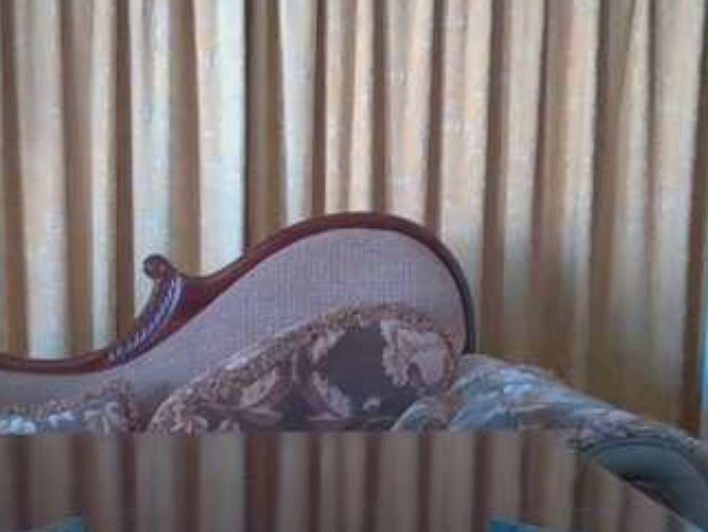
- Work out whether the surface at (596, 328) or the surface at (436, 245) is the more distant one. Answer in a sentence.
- I'd go with the surface at (596, 328).
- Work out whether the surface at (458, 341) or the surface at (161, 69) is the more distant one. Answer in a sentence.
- I'd go with the surface at (161, 69).
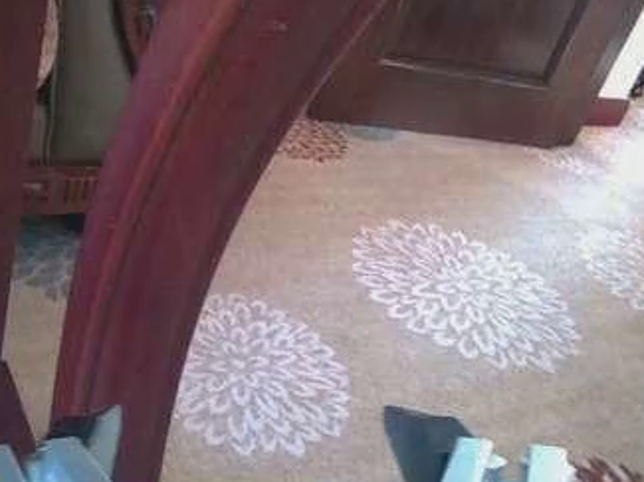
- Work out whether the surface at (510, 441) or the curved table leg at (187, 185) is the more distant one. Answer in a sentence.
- I'd go with the surface at (510, 441).
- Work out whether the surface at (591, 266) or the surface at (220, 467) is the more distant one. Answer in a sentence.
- I'd go with the surface at (591, 266).
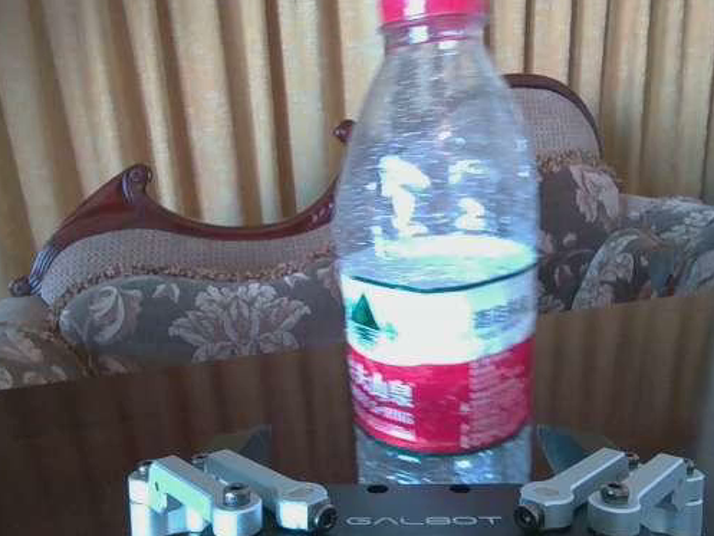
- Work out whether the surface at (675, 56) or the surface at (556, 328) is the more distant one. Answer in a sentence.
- I'd go with the surface at (675, 56).
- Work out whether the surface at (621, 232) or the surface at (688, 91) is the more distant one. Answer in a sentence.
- I'd go with the surface at (688, 91).
